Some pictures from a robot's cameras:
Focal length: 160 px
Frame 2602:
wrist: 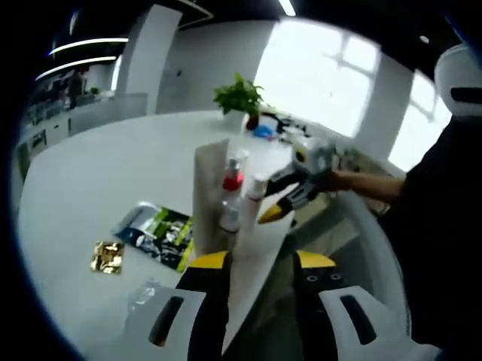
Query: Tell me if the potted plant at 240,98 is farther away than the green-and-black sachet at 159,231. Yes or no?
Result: Yes.
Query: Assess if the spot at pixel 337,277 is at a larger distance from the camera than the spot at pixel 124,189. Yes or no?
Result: No.
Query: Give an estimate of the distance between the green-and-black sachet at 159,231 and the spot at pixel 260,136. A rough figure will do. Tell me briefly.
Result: Close to 85 centimetres.
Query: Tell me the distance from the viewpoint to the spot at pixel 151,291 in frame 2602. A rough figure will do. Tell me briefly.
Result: 15 centimetres or so.
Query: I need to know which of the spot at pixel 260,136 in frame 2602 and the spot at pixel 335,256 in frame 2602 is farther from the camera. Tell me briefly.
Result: It would be the spot at pixel 260,136 in frame 2602.
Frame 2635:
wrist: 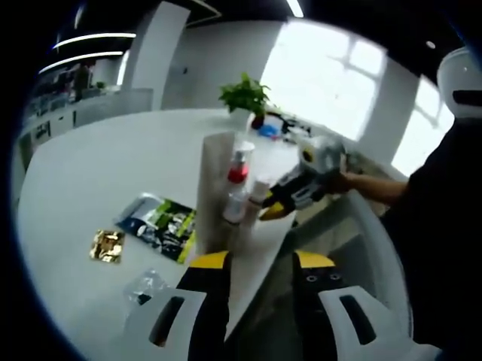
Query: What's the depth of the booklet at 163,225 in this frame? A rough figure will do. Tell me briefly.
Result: Its depth is about 24 centimetres.
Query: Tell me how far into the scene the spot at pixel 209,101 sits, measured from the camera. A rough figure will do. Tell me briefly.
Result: The depth is 248 centimetres.
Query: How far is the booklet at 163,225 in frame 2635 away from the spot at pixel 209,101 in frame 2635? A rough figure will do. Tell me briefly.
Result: roughly 281 centimetres
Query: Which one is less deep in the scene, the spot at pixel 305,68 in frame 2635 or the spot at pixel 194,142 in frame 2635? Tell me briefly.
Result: The spot at pixel 194,142 in frame 2635, I think.
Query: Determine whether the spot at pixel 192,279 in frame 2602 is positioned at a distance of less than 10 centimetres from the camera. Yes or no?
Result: Yes.
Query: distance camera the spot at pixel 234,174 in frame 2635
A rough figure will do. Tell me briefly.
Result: Its depth is about 21 centimetres.
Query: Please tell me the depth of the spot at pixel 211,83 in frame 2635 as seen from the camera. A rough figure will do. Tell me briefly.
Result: The spot at pixel 211,83 in frame 2635 sits about 232 centimetres away.
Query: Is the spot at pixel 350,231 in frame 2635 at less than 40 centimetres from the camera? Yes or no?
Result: Yes.
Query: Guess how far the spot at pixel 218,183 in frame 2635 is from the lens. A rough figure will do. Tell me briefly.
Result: Approximately 18 centimetres.
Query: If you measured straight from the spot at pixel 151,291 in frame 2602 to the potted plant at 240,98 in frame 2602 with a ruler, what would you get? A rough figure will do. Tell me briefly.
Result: That's roughly 105 centimetres.
